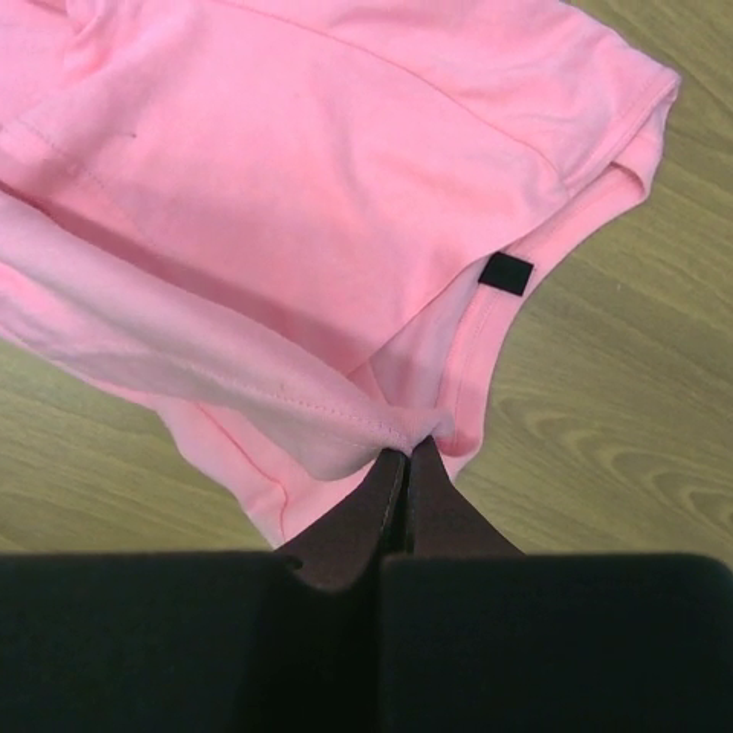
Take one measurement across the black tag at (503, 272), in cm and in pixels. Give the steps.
True size ~ 2.1 cm
Opposite edges: (484, 266), (528, 281)
Apparent size = sqrt((528 - 484)**2 + (281 - 266)**2) = 46 px
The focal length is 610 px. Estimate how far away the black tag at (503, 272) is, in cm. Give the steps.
Distance = focal length * true size / apparent size = 610 * 2.1 / 46 = 27.8 cm
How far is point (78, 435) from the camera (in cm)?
26.7
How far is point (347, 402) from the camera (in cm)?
17.0
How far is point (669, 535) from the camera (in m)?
0.321
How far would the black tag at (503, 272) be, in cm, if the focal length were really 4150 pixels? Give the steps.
Distance = focal length * true size / apparent size = 4150 * 2.1 / 46 = 189.5 cm
